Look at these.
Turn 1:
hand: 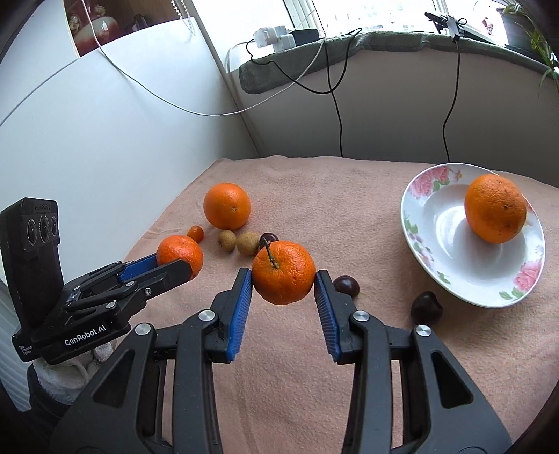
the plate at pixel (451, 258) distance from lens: 6.0 inches
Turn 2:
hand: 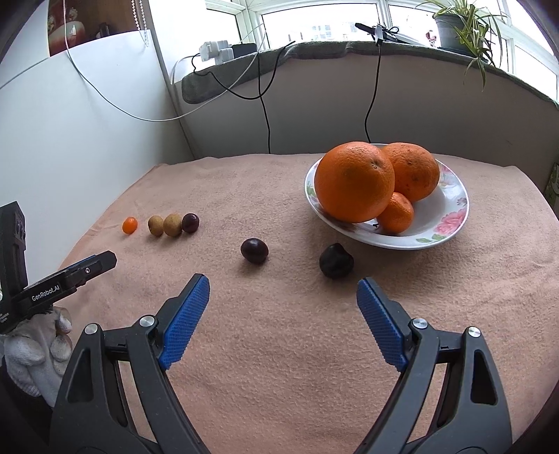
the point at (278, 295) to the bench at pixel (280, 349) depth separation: 1.4 inches
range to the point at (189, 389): 4.3 inches
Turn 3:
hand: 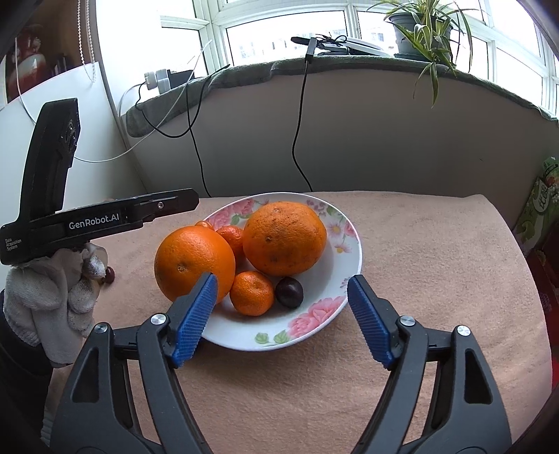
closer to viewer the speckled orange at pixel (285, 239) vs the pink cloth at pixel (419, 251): the speckled orange
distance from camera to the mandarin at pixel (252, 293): 6.2 inches
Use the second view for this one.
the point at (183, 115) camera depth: 20.1 inches
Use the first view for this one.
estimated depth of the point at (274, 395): 5.1 inches
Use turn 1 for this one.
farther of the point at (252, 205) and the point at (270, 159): the point at (270, 159)
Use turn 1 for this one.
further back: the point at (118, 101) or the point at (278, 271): the point at (118, 101)
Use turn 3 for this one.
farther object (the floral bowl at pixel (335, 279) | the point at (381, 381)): the floral bowl at pixel (335, 279)
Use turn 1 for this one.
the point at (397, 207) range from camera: 8.8 inches
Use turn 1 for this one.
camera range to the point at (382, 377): 1.8 inches
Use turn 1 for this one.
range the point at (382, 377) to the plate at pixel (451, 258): 6.6 inches
